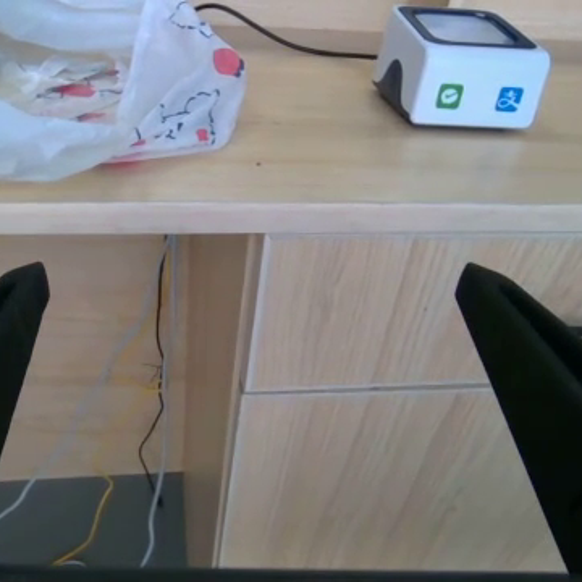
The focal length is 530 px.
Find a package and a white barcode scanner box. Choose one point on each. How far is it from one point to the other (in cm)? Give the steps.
Package: pixel (112, 78), depth ≈ 38.0 cm
White barcode scanner box: pixel (461, 73), depth ≈ 37.3 cm
Offset in the image plane ≈ 25.0 cm
Depth offset = 38.0 - 37.3 = 0.7 cm
Straight-line distance = sqrt(offset in the image plane^2 + depth offset^2) = sqrt(25.0^2 + 0.7^2) = 25.0 cm
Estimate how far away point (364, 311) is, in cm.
34.4
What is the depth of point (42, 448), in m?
1.109
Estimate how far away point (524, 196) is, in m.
0.315
